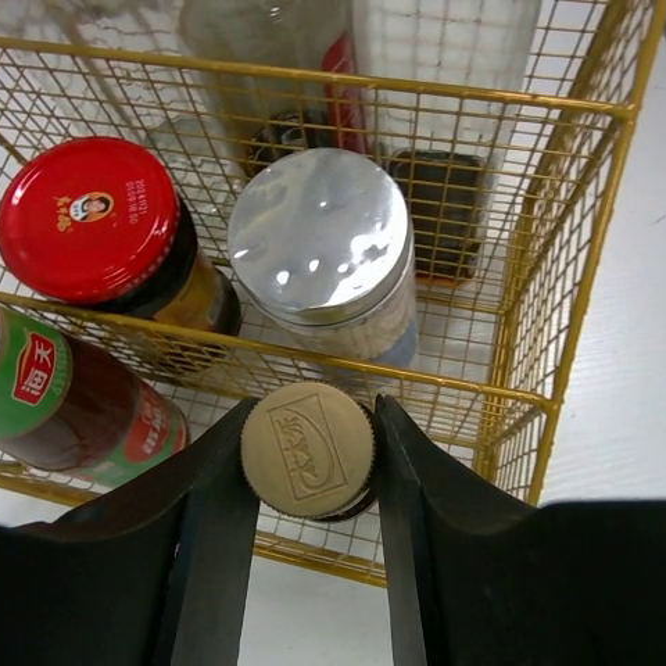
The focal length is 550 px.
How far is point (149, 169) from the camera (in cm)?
20.0
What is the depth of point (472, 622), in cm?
5.6
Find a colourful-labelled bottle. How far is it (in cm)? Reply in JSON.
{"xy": [33, 390], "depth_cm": 17.1}
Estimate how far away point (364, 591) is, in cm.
30.4
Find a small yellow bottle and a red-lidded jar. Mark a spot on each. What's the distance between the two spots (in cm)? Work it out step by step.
Small yellow bottle: at (307, 444), depth ~ 10.7 cm
Red-lidded jar: at (89, 221), depth ~ 19.5 cm
Gap across the image ~ 10.4 cm
Depth gap = 19.5 - 10.7 = 8.8 cm
Total distance = sqrt(gap across the image**2 + depth gap**2) = sqrt(10.4**2 + 8.8**2) = 13.6 cm
